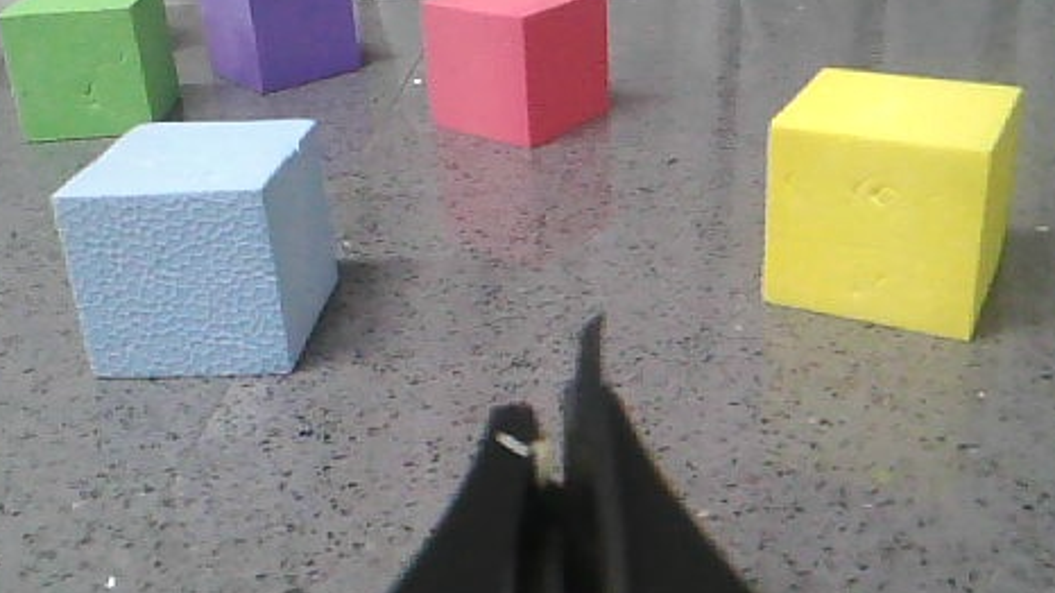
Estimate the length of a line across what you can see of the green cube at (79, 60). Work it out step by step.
Real size ≈ 7.6 cm
Edges: (10, 72), (171, 46)
Size in pixels = √((171 - 10)² + (72 - 46)²) = 163 px
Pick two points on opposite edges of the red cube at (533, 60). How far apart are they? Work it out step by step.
Real size ≈ 8.2 cm
Edges: (429, 65), (607, 58)
Size in pixels = √((607 - 429)² + (65 - 58)²) = 178 px
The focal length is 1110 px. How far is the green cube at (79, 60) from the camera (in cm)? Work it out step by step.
Distance = focal length · real size / size in pixels = 1110 · 7.6 / 163 = 51.8 cm
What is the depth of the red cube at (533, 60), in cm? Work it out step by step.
Distance = focal length · real size / size in pixels = 1110 · 8.2 / 178 = 51.1 cm
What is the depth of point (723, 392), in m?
0.305
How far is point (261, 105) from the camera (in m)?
0.567
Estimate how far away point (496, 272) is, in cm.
38.2
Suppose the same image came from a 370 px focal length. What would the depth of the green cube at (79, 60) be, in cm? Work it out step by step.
Distance = focal length · real size / size in pixels = 370 · 7.6 / 163 = 17.3 cm
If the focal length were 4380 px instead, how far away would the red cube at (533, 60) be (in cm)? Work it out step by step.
Distance = focal length · real size / size in pixels = 4380 · 8.2 / 178 = 201.8 cm
